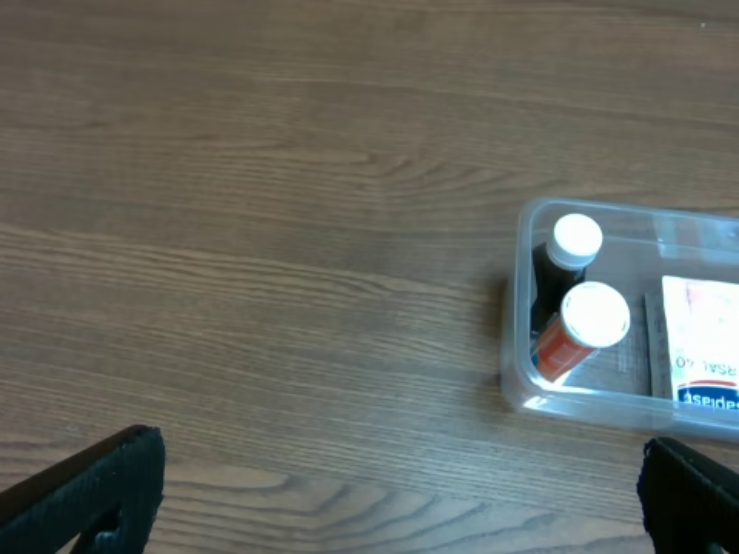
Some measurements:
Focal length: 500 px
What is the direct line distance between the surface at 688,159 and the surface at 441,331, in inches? 11.9
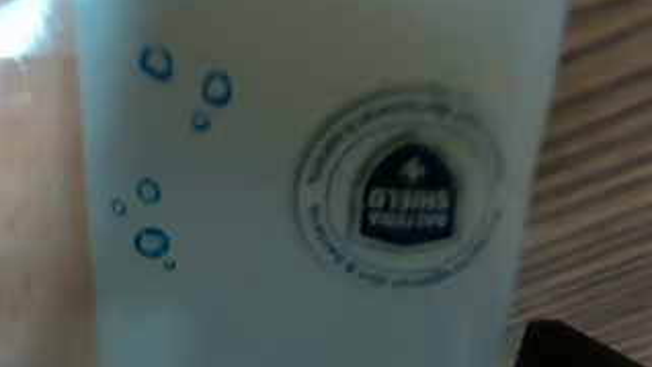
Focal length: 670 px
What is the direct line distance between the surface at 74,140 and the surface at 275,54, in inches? 0.9
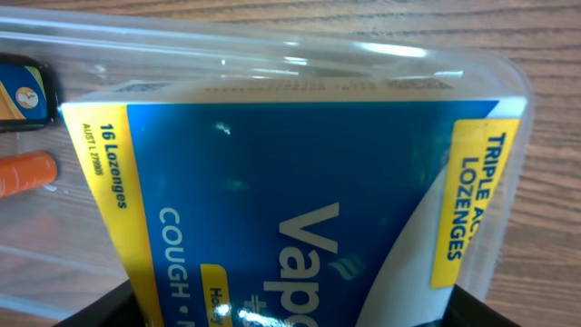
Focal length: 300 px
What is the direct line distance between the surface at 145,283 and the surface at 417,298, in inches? 2.3
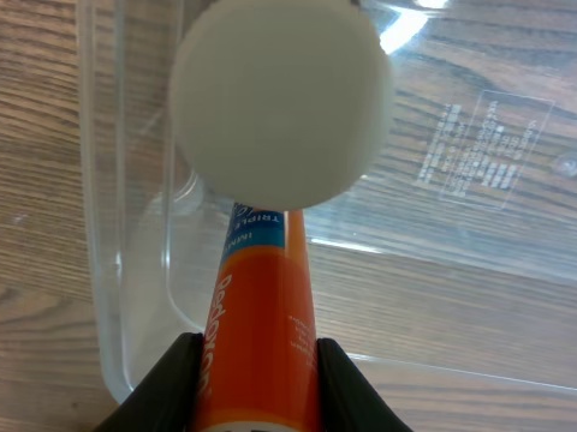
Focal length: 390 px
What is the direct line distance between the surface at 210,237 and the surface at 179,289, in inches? 1.5
